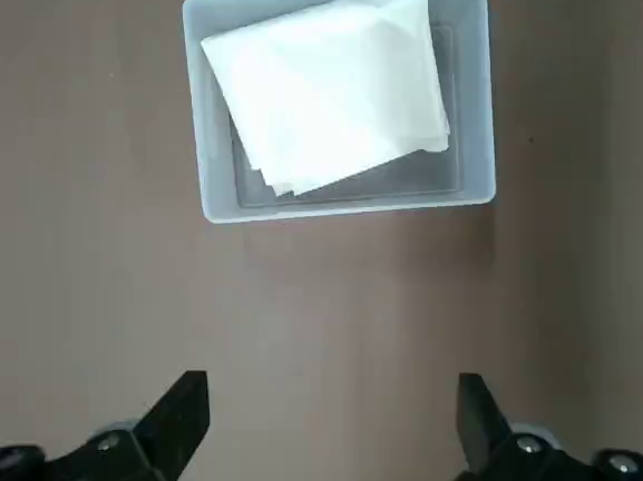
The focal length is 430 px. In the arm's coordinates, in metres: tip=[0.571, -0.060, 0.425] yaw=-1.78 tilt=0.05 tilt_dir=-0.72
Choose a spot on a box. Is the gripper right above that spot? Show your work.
Box: at (334, 208)
Where the gripper would land: (349, 251)
Offset right in the image ≈ -0.017 m
Offset up in the image ≈ 0.059 m
Image right, in the arm's axes = (cos(yaw), sin(yaw)) = (cos(-1.78), sin(-1.78)) = (-0.208, -0.978)
Image up, in the arm's axes = (-sin(yaw), cos(yaw)) = (0.978, -0.208)
Move = offset right · image right + offset up · image up = -0.017 · (-0.208, -0.978) + 0.059 · (0.978, -0.208) = (0.061, 0.004) m
New position = tip + move = (0.571, -0.060) + (0.061, 0.004) = (0.632, -0.056) m
Distance to move = √(0.061² + 0.004²) = 0.061 m
Lined up (within 0.02 m)? 0.061 ≥ 0.02, so no
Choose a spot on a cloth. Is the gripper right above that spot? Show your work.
Cloth: at (330, 82)
Where the gripper would land: (349, 251)
Offset right in the image ≈ -0.020 m
Offset up in the image ≈ 0.197 m
Image right, in the arm's axes = (cos(yaw), sin(yaw)) = (cos(-1.78), sin(-1.78)) = (-0.208, -0.978)
Image up, in the arm's axes = (-sin(yaw), cos(yaw)) = (0.978, -0.208)
Move = offset right · image right + offset up · image up = -0.020 · (-0.208, -0.978) + 0.197 · (0.978, -0.208) = (0.197, -0.021) m
New position = tip + move = (0.571, -0.060) + (0.197, -0.021) = (0.768, -0.081) m
Distance to move = √(0.197² + (-0.021)²) = 0.198 m
Lined up (within 0.02 m)? 0.198 ≥ 0.02, so no
